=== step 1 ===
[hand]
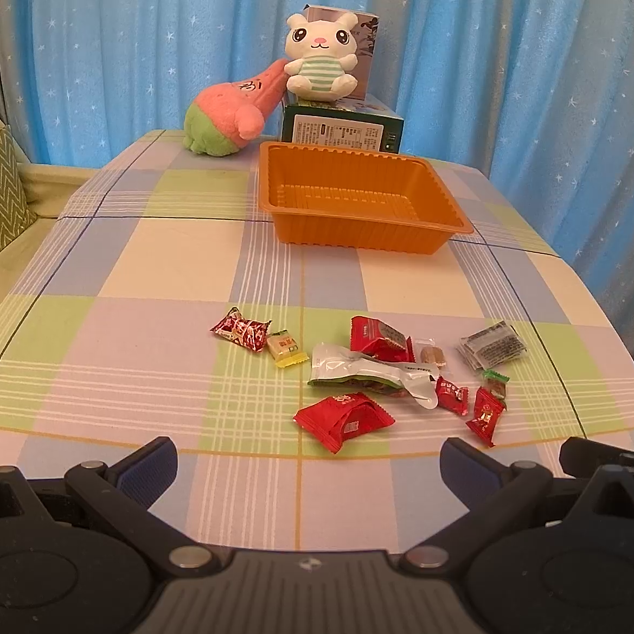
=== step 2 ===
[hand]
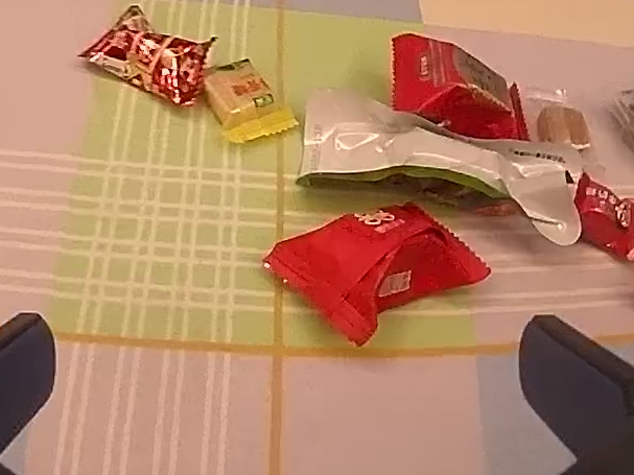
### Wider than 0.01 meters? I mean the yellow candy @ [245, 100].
Yes

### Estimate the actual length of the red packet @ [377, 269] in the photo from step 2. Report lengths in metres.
0.056 meters

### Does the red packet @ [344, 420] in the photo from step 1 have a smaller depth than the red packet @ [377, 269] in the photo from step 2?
No

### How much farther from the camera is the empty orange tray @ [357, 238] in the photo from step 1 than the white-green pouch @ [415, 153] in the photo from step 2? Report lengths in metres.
0.204 meters

